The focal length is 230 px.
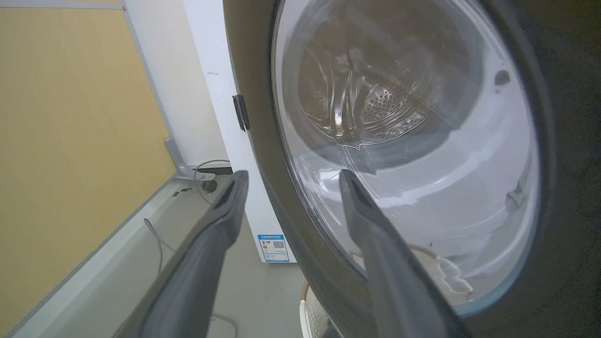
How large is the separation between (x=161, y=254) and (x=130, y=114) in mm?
530

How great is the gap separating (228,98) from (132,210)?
2.431ft

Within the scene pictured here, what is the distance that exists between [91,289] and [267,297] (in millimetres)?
570

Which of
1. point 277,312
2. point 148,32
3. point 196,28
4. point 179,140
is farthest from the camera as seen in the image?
point 179,140

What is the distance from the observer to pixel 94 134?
725 millimetres

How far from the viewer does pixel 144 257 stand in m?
0.768

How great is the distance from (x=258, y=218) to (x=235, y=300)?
0.238 meters

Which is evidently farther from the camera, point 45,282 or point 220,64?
point 45,282

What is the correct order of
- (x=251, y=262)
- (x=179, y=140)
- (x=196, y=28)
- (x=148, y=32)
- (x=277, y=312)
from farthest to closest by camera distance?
(x=179, y=140), (x=148, y=32), (x=251, y=262), (x=277, y=312), (x=196, y=28)

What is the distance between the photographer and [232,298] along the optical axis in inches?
23.61

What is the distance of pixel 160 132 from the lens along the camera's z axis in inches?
39.15

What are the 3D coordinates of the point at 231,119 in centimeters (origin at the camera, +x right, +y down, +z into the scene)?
(-12.3, -8.1, 42.6)

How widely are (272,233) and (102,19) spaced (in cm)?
90.7

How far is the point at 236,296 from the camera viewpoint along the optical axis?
0.603 m

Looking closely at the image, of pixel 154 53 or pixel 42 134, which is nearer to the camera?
pixel 42 134

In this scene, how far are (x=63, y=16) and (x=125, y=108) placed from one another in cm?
31.4

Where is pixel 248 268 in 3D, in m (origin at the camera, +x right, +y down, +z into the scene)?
(-0.146, 0.308, 0.674)

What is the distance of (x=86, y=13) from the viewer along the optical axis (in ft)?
2.246

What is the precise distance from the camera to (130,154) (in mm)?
851

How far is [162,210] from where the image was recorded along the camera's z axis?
0.987 meters

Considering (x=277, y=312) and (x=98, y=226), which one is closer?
(x=277, y=312)

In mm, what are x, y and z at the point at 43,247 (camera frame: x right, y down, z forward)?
(-691, 228, 583)

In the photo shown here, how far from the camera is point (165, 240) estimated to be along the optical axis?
0.824 meters
